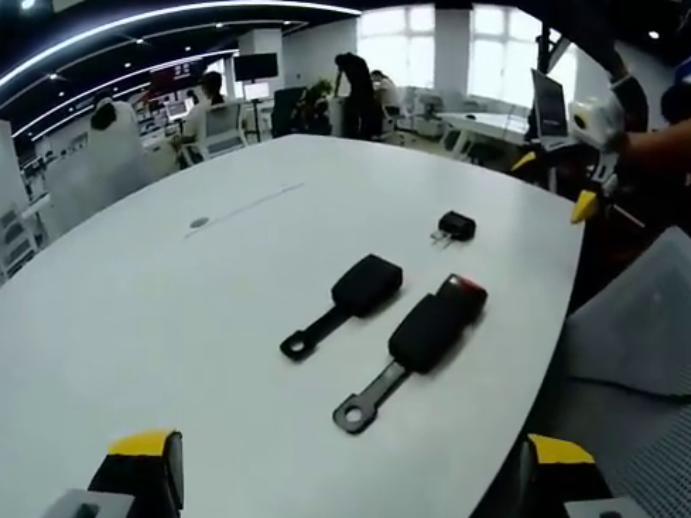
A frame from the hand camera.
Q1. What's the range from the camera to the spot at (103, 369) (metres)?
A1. The depth is 0.255 metres.

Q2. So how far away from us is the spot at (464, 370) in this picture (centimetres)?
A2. Its depth is about 24.9 centimetres.

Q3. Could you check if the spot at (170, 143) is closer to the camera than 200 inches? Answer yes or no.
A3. yes

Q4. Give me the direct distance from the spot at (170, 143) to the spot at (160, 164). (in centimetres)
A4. They're about 23.0 centimetres apart.

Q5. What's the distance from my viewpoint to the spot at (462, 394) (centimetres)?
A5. 22.8 centimetres.

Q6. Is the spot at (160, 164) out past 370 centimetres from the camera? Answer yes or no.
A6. no

